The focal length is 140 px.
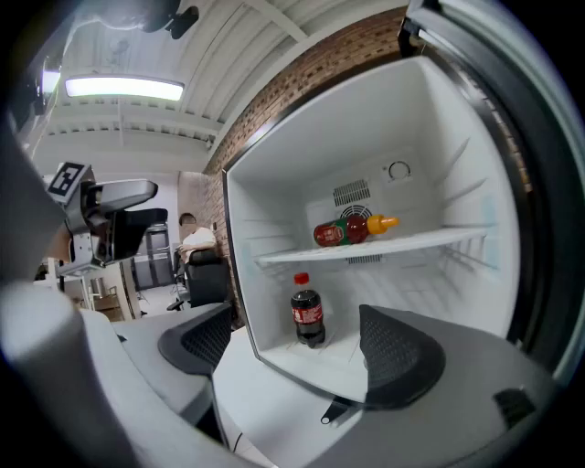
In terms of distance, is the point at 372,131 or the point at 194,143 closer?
the point at 372,131

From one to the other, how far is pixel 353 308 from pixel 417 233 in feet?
0.797

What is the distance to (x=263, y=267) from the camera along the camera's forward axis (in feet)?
0.999

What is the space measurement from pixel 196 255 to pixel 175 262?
3.655m

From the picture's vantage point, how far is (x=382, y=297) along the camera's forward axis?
28.3 centimetres

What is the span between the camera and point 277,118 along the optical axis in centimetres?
17.4

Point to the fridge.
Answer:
[430,137]

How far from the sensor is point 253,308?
268 mm

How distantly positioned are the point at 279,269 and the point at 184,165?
2510 mm

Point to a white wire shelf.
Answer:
[385,244]

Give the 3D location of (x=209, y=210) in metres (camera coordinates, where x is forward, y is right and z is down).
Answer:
(1.829, -1.218, -0.372)

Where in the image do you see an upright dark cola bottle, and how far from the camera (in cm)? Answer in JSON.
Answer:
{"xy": [306, 314], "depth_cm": 24.5}

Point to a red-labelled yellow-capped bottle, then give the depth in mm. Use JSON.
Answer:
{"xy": [352, 228], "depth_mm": 236}

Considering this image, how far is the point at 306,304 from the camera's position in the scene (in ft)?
0.807

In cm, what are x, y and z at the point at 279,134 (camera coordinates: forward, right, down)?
(18.7, -2.1, -15.9)

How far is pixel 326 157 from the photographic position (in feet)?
0.846

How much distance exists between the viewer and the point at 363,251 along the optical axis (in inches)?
5.98

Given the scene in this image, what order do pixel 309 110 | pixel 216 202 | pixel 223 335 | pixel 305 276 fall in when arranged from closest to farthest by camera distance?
pixel 223 335
pixel 309 110
pixel 305 276
pixel 216 202

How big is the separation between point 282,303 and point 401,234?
0.317m

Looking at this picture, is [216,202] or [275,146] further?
[216,202]

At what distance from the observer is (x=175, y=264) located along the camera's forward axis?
12.051ft
